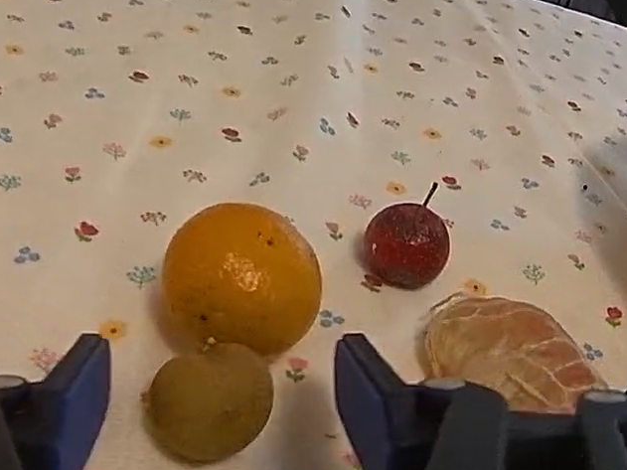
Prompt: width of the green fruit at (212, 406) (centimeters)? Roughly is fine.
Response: 3 cm

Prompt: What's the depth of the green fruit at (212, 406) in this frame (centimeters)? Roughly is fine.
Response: 15 cm

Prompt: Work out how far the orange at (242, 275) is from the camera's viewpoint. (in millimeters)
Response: 171 mm

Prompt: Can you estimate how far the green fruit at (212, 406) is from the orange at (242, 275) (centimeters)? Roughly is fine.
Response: 3 cm

